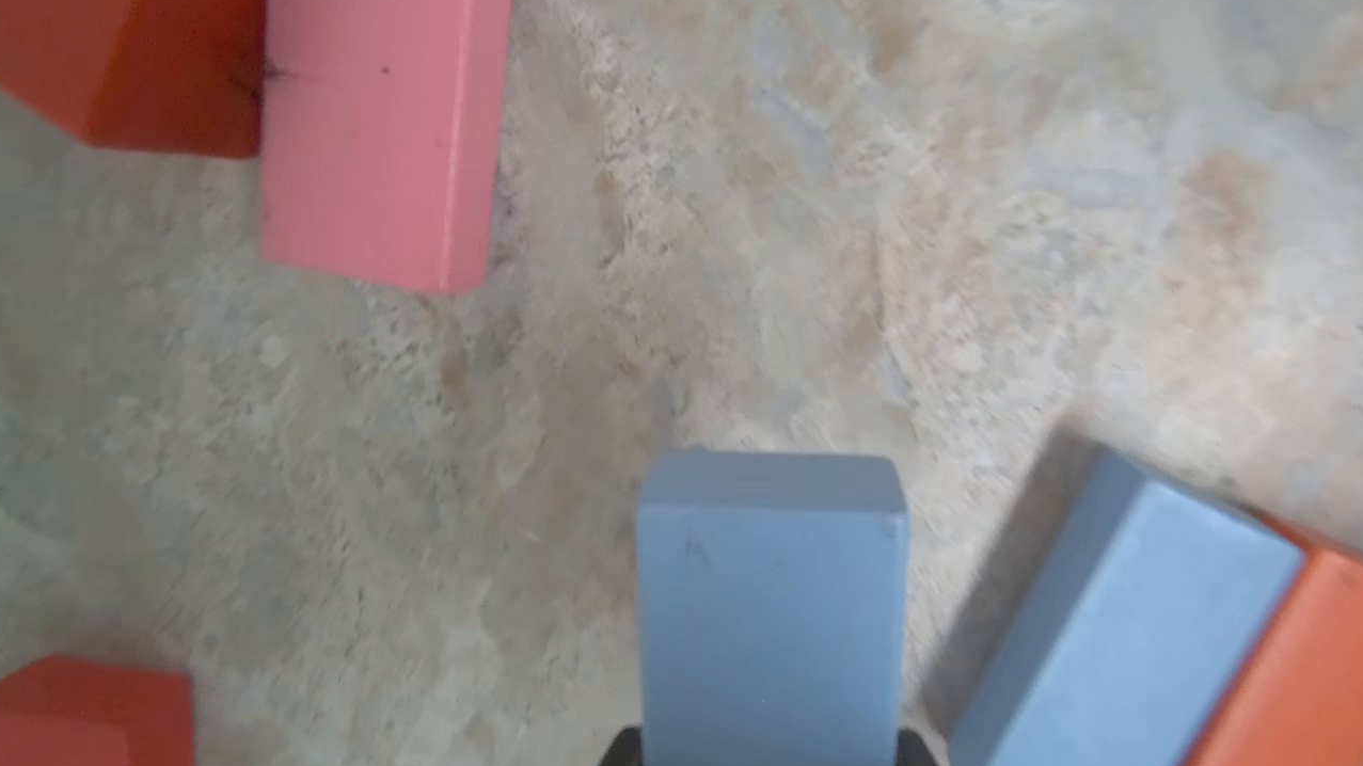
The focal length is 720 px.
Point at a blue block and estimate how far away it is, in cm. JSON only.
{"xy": [773, 542], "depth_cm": 7.2}
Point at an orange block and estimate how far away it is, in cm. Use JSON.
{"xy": [1292, 760], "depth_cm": 11.3}
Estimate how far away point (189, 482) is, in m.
0.122
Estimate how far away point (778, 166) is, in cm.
11.1
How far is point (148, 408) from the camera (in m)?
0.120
